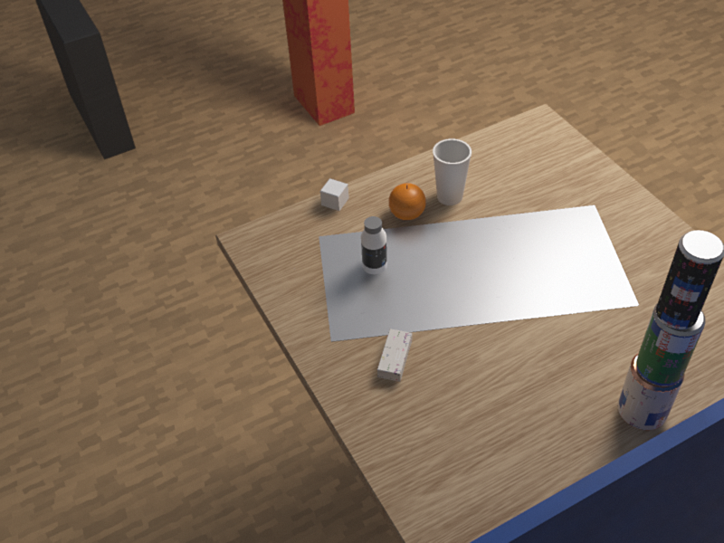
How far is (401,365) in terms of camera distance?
4.325ft

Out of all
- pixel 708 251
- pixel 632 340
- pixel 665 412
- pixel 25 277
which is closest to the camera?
pixel 708 251

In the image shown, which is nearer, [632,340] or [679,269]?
[679,269]

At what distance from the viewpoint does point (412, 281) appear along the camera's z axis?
146.2 centimetres

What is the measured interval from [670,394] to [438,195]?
590 mm

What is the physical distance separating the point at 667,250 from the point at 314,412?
1.038 m

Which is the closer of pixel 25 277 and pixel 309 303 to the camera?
pixel 309 303

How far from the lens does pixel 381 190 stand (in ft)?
5.318

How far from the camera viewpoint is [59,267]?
2.558 meters

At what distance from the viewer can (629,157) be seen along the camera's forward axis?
9.137 ft

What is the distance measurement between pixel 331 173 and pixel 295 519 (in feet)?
4.019

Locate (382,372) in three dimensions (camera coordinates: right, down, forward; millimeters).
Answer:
(32, 158, 1316)

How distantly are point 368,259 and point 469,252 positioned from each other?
0.616 ft

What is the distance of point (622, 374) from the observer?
1.316m

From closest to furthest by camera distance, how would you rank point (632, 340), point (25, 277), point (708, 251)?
point (708, 251), point (632, 340), point (25, 277)

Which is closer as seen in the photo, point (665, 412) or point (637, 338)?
point (665, 412)

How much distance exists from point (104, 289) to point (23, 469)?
59.6 centimetres

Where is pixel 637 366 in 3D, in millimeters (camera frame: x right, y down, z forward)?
(388, 134, 1181)

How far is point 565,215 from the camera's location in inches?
61.14

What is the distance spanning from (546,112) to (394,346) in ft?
2.298

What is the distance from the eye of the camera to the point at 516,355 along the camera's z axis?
4.425ft

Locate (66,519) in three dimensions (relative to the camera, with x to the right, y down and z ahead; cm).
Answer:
(-70.6, 59.3, 200.3)

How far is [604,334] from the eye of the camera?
1369 mm
